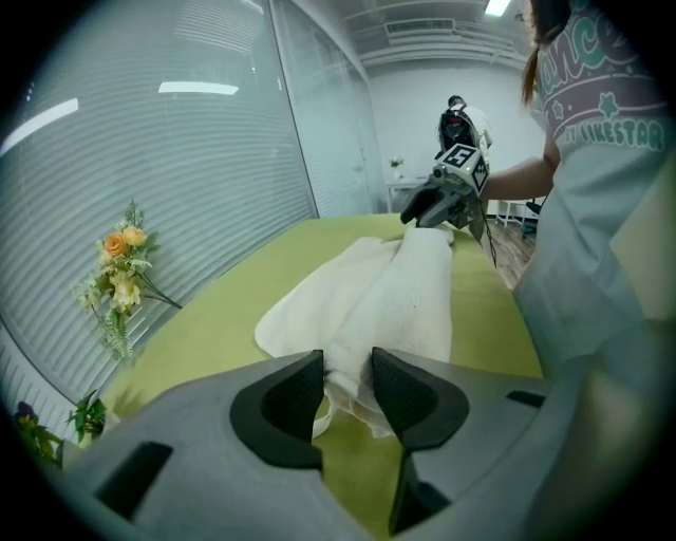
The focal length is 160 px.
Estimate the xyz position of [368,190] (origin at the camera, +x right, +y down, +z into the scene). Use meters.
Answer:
(0.278, -0.874, 1.634)

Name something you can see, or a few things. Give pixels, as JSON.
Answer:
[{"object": "towel", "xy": [401, 296]}]

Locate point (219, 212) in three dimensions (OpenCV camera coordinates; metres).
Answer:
(-0.347, -0.161, 0.369)

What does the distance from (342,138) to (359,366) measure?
1397 millimetres

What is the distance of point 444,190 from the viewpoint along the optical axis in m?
0.261

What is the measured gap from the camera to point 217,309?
25.2 centimetres

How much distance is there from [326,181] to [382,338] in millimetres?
948

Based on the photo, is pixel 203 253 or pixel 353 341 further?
pixel 203 253

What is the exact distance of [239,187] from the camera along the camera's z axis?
414 millimetres

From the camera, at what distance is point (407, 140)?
6.236 feet

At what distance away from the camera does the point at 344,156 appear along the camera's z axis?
1.066 m

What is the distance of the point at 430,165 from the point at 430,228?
2.551 metres

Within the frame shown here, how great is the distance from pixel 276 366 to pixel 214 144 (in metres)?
0.570

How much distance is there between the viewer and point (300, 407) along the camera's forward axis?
7.5 cm

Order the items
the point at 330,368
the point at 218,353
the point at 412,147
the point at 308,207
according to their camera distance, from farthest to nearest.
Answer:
the point at 412,147
the point at 308,207
the point at 218,353
the point at 330,368

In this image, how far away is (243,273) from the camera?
353mm

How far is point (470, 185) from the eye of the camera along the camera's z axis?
0.226m

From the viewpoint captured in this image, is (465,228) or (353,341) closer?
(353,341)
